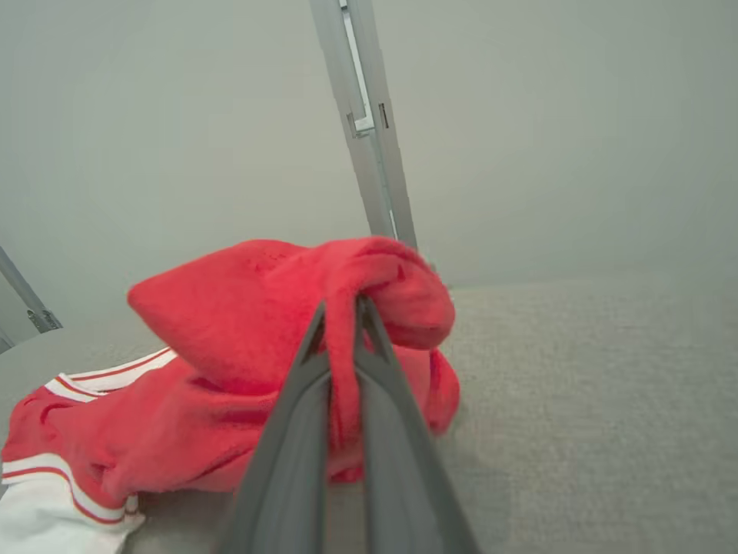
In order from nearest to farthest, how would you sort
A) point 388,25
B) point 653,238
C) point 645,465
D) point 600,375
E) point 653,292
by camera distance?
point 645,465, point 600,375, point 653,292, point 388,25, point 653,238

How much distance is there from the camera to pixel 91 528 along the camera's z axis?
0.178 metres

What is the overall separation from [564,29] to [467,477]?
1.583 feet

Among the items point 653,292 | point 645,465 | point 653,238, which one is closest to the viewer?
point 645,465

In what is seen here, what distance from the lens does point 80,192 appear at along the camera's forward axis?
671 mm

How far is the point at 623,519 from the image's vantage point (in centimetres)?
16.0

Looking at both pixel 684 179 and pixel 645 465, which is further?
pixel 684 179

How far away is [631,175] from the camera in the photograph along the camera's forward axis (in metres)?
0.500

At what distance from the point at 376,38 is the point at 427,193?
0.216m

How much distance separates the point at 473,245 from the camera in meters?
0.599

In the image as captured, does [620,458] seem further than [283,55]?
No

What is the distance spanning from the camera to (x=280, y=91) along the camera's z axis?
52.2 cm

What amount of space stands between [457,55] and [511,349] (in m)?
0.384

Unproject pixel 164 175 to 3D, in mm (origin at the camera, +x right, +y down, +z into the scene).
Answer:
(-354, -177, 620)

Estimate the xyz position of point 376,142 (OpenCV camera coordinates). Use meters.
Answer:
(0.010, -0.191, 0.542)

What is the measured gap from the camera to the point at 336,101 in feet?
1.698

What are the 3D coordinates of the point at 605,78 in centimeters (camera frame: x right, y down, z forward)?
(27.1, -22.8, 45.2)

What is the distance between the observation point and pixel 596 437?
19.3 centimetres

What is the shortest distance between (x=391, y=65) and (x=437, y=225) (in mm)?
232

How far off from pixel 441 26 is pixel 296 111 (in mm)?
215

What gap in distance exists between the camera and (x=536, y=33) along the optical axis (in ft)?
1.455

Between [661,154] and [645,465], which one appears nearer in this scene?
[645,465]

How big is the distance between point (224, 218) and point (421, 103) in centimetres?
37.3
